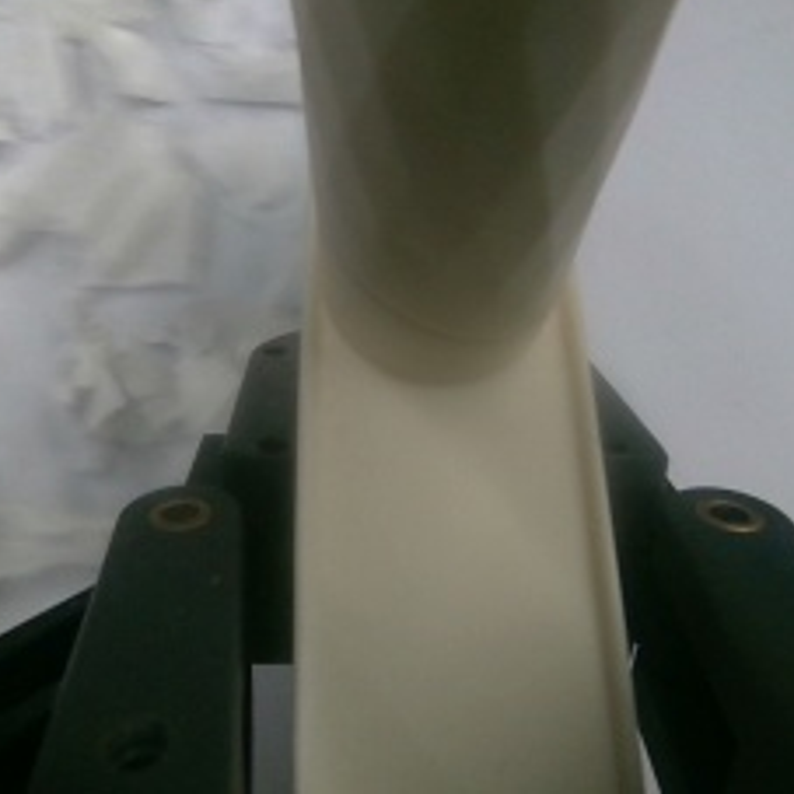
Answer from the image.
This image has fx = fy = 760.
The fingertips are 4 cm off the tabletop.
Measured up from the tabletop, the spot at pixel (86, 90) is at 0 cm.
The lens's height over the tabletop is 13 cm.
